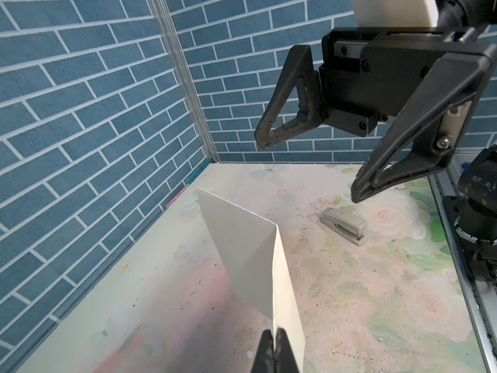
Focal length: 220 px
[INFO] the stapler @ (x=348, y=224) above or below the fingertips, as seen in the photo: above
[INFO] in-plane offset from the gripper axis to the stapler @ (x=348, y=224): right: 6.3 inches and down: 5.2 inches
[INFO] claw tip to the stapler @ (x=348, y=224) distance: 15.1 inches
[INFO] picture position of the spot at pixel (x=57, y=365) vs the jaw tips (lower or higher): lower
